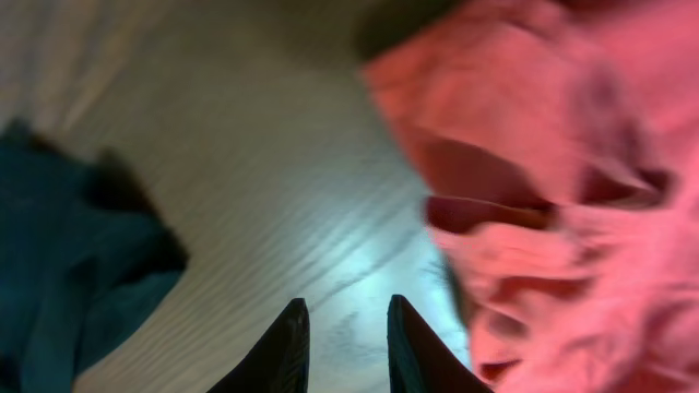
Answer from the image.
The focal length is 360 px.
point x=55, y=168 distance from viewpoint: 19 centimeters
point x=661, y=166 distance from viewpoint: 11 centimeters
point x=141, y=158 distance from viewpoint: 19 centimeters
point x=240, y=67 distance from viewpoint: 17 centimeters
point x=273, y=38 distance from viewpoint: 16 centimeters
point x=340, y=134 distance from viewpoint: 17 centimeters
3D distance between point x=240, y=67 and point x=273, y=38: 2 centimeters
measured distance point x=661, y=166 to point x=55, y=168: 27 centimeters
